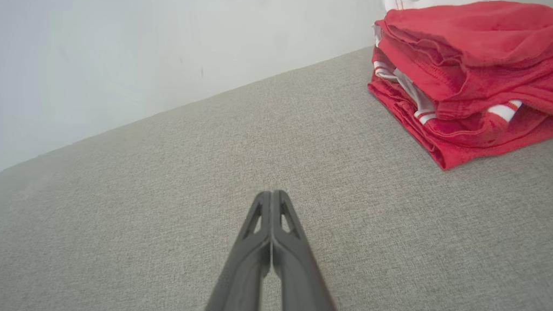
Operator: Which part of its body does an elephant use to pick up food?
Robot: Its trunk
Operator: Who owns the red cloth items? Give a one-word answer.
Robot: Unknown
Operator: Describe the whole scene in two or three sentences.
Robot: A robot gripper points out over a mostly empty, textured grey surface with a plain white wall behind it. A pile of red fabric with some white trim sits in the upper right corner.
Operator: So how far away from us is the garment at column 481, row 68 in this picture (centimeters)? Roughly is fine. Tell me briefly.
Robot: It's roughly 18 centimeters from the lens.
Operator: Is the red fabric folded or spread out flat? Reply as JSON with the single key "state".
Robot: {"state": "folded"}
